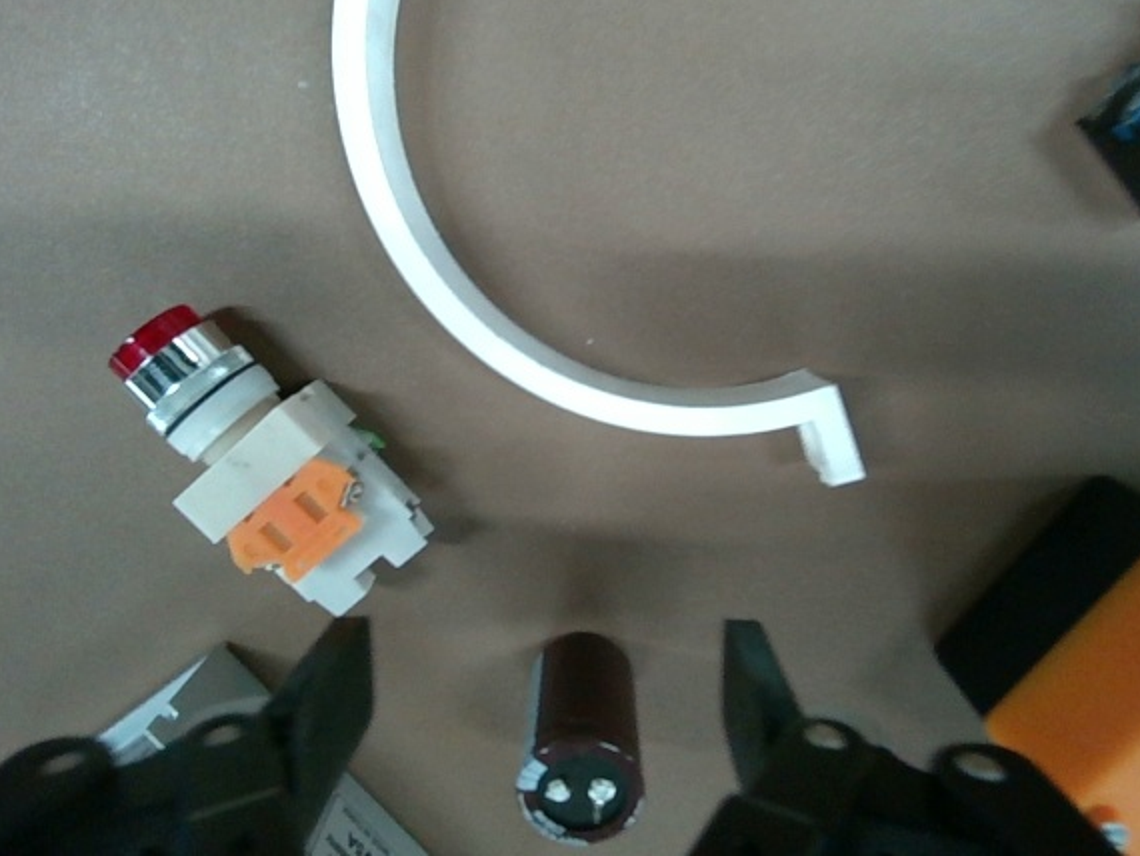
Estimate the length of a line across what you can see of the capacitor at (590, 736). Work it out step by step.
Actual size ≈ 2.7 cm
Opposite edges: (528, 743), (637, 732)
Size in pixels = √((637 − 528)² + (743 − 732)²) = 110 px
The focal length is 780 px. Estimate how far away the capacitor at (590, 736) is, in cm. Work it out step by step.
Distance from the camera = focal length × actual size / size in pixels = 780 × 2.7 / 110 = 19.1 cm
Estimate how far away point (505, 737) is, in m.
0.230
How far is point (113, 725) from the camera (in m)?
0.229
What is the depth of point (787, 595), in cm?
21.9
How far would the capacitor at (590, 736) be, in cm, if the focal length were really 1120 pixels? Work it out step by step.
Distance from the camera = focal length × actual size / size in pixels = 1120 × 2.7 / 110 = 27.5 cm
